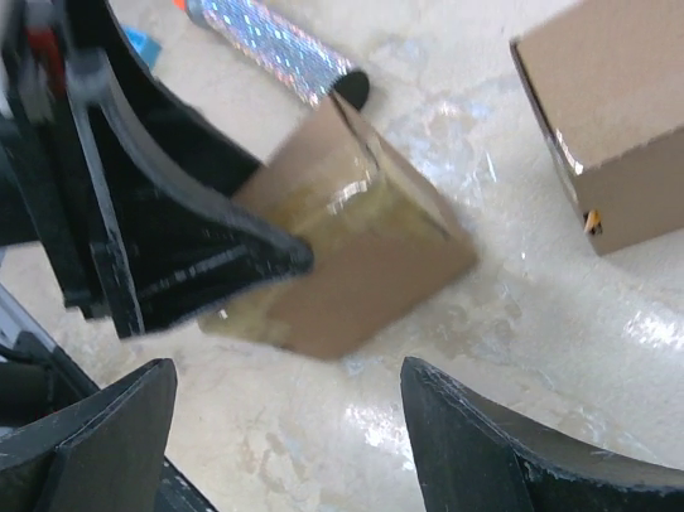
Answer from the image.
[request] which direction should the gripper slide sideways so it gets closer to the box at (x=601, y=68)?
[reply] Right
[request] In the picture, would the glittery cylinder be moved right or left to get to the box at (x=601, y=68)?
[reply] Right
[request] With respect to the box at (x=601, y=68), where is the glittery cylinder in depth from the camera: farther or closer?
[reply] Farther
